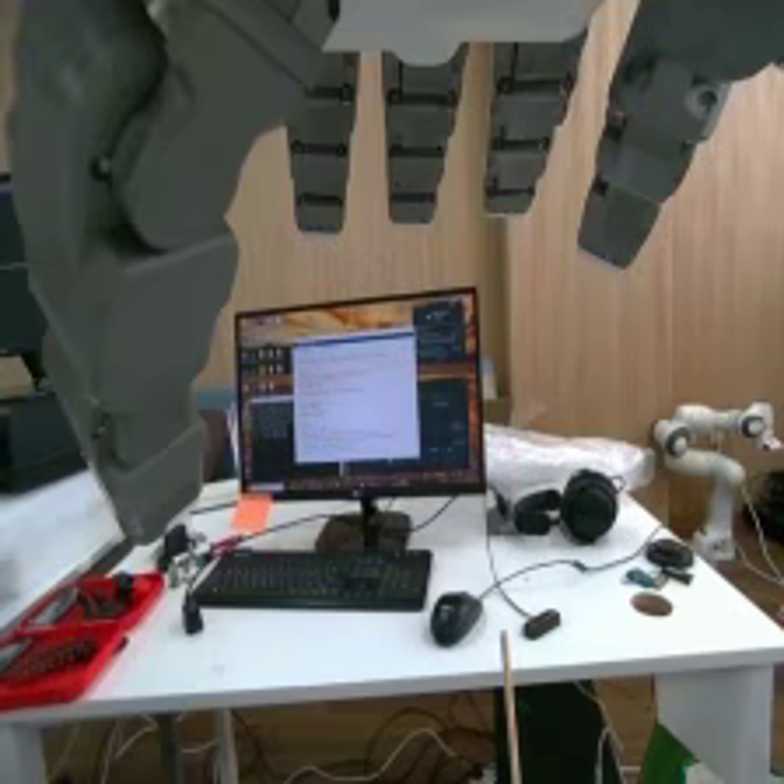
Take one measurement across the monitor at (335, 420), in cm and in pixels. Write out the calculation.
Actual size ≈ 52.5 cm
Edges: (238, 425), (480, 415)
Apparent size = √((480 - 238)² + (425 - 415)²) = 242 px
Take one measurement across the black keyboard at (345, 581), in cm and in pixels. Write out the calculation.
Actual size ≈ 43.0 cm
Edges: (204, 581), (428, 581)
Apparent size = 428 - 204 = 224 px
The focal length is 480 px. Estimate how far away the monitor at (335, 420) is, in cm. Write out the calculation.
Distance = focal length × actual size / apparent size = 480 × 52.5 / 242 = 104.1 cm
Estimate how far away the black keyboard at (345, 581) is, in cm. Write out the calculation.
Distance = focal length × actual size / apparent size = 480 × 43.0 / 224 = 92.1 cm
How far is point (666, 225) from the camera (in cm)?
234.6
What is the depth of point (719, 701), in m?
0.67
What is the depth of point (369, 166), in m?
2.56
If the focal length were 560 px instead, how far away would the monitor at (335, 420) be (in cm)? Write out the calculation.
Distance = focal length × actual size / apparent size = 560 × 52.5 / 242 = 121.5 cm
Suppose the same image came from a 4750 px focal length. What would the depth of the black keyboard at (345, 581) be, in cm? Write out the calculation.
Distance = focal length × actual size / apparent size = 4750 × 43.0 / 224 = 911.8 cm
